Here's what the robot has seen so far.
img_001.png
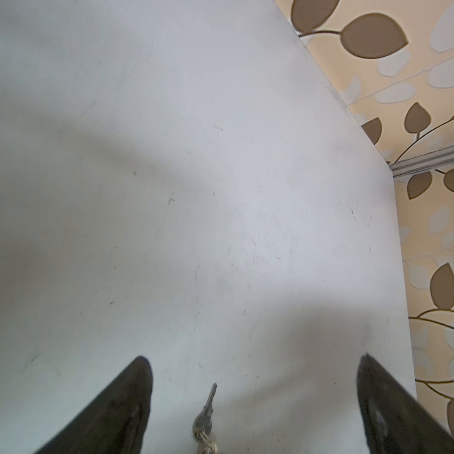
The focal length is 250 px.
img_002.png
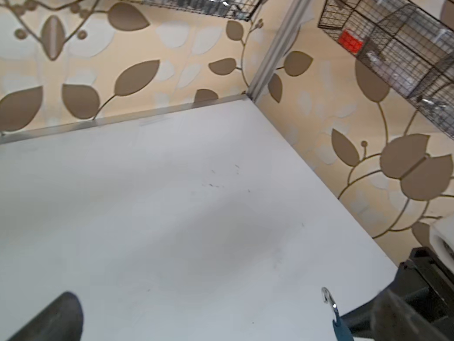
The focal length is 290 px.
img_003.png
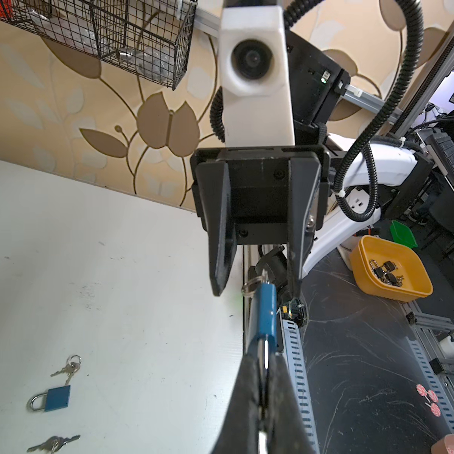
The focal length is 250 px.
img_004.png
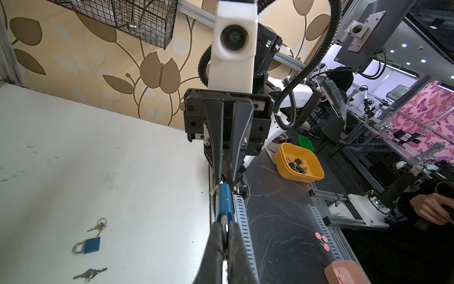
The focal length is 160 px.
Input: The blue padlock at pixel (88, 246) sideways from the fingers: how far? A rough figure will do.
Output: left 288 mm
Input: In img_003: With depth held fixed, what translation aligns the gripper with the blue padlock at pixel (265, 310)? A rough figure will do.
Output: right 1 mm, up 13 mm
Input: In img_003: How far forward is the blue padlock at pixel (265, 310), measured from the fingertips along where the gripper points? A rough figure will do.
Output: 17 mm
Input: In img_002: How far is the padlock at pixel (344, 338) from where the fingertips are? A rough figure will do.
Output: 174 mm
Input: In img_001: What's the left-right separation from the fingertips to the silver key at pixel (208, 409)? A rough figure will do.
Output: left 33 mm
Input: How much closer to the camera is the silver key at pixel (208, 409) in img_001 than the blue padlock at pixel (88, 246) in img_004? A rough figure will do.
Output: 152 mm
